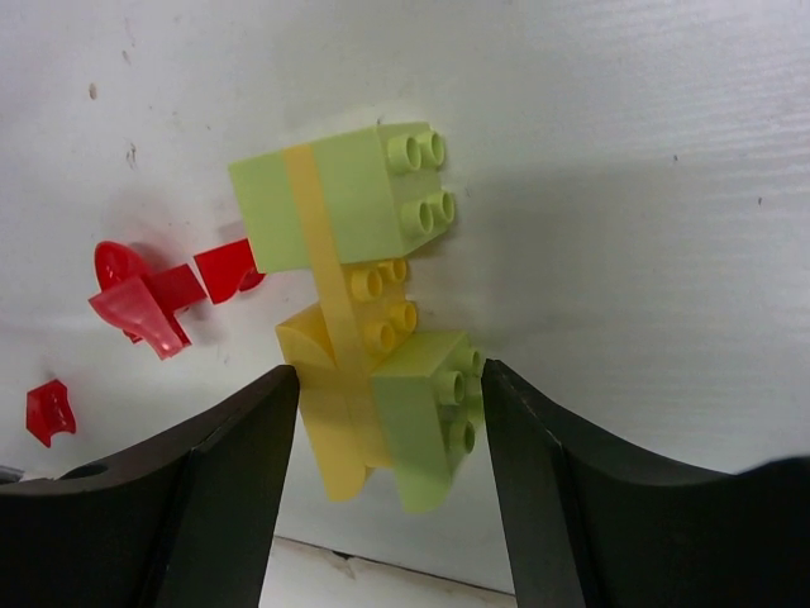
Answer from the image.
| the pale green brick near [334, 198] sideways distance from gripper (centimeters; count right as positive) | -1.3 |
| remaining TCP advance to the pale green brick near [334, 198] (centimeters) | 1.9 |
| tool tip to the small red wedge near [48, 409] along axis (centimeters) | 5.2 |
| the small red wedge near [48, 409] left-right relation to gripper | left |
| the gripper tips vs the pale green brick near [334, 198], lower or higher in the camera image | lower |
